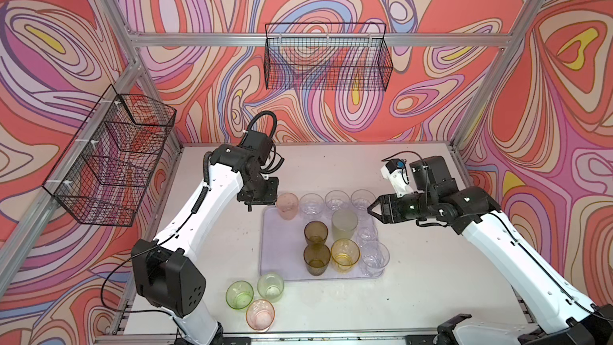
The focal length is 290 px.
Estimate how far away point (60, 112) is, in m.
0.669
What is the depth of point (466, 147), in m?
1.205
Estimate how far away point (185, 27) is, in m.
0.901
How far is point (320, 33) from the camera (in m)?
0.927
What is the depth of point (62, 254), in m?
0.676
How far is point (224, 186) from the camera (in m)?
0.526
